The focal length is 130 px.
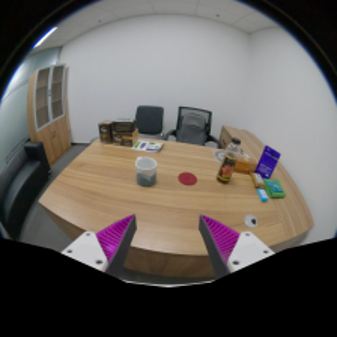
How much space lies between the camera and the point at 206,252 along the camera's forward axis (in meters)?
0.332

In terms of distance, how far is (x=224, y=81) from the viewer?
1462 millimetres

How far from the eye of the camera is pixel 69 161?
1.815m

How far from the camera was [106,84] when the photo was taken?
1600 millimetres

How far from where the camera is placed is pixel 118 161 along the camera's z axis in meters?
0.674

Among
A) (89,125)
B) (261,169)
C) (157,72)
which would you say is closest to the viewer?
(261,169)

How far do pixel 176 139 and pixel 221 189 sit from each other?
102.0 cm

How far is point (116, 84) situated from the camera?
161.1cm

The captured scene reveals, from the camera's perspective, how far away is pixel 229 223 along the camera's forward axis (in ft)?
1.387

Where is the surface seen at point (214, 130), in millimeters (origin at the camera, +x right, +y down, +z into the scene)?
(704, -589, 1917)

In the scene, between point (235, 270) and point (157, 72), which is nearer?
point (235, 270)

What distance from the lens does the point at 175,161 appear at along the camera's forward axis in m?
0.724

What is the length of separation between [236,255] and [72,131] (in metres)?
3.002

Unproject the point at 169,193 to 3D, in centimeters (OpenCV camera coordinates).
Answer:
(0.0, 10.4, 52.9)

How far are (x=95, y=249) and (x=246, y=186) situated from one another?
70.9 centimetres

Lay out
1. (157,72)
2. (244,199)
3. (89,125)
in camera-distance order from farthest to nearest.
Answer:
1. (89,125)
2. (157,72)
3. (244,199)

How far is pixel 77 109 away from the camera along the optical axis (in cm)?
182.7

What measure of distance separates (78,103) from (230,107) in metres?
2.617

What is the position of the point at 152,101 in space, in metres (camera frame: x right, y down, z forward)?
(-0.246, -0.977, 1.759)

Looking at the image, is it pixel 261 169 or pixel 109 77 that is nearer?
pixel 261 169

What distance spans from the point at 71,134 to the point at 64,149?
37.5 centimetres

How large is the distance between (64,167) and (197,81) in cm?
249.0

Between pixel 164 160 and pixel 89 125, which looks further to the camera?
pixel 89 125
